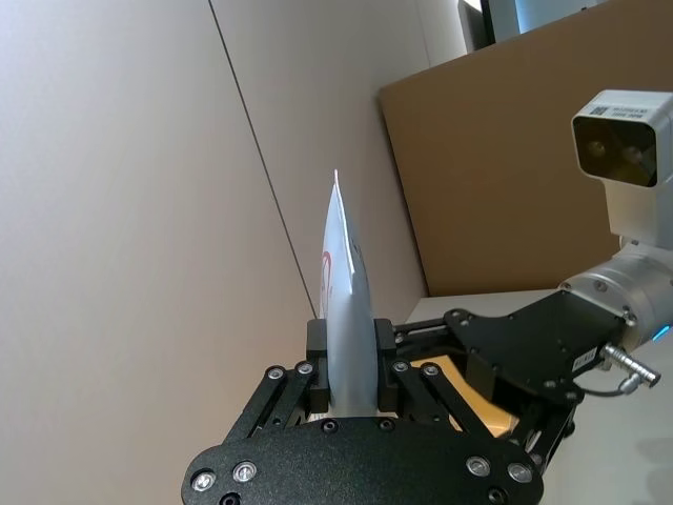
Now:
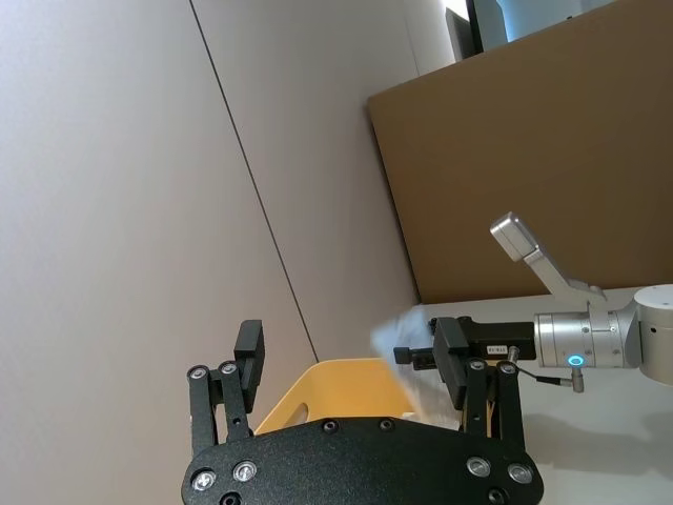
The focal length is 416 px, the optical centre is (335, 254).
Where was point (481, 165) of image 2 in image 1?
[492, 158]
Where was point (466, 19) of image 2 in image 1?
[479, 10]
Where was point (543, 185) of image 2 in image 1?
[555, 179]
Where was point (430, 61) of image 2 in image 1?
[442, 53]
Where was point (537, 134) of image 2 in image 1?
[551, 126]
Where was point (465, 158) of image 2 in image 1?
[476, 150]
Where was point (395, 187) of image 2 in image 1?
[406, 179]
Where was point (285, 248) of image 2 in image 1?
[296, 238]
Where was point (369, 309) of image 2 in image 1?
[378, 301]
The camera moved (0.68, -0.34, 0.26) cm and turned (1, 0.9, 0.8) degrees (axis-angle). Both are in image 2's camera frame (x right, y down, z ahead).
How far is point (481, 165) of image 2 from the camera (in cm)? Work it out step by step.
In image 1: (492, 158)
Lens distortion: small
Corrected for the turn = (492, 158) rotated by (-1, -0.9, -0.8) degrees = (483, 164)
Disparity in x = 483 - 481 = 2 px, too small to triangulate
Depth by eye ≈ 87.9 cm
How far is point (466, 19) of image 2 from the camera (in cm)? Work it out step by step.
In image 1: (479, 10)
Lens distortion: small
Corrected for the turn = (479, 10) rotated by (-1, -0.9, -0.8) degrees = (467, 19)
Disparity in x = 467 - 466 = 1 px, too small to triangulate
Depth by eye ≈ 227.7 cm
